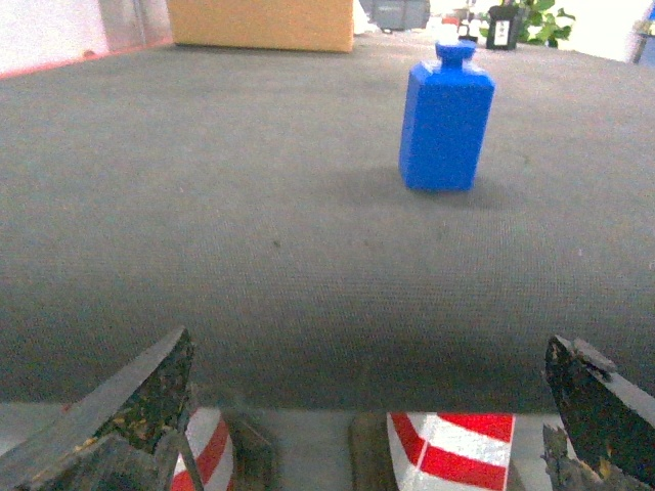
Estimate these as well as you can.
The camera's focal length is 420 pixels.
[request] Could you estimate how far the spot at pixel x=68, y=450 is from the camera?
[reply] About 2.4 inches.
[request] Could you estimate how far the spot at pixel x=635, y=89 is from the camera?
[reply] About 27.9 inches.
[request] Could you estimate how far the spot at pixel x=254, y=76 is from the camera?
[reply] About 26.4 inches.
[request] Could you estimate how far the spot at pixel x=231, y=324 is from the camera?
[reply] About 7.5 inches.
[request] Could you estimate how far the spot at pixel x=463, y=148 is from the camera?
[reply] About 10.4 inches.
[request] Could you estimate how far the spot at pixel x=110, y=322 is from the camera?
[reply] About 7.5 inches.
